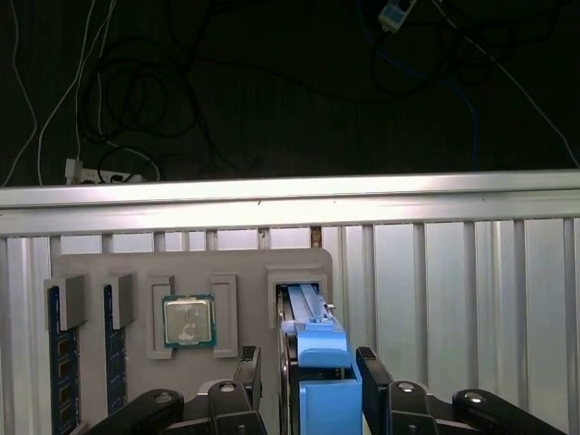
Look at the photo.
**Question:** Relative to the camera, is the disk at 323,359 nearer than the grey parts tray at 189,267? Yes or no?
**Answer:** Yes.

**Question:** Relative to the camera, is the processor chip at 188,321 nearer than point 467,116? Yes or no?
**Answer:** Yes.

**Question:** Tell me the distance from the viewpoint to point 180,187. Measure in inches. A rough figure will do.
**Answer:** 11 in.

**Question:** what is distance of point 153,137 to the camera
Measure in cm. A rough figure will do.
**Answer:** 110 cm.

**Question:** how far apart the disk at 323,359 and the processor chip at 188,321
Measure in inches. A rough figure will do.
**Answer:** 7 in.

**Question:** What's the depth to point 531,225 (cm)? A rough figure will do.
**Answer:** 28 cm.

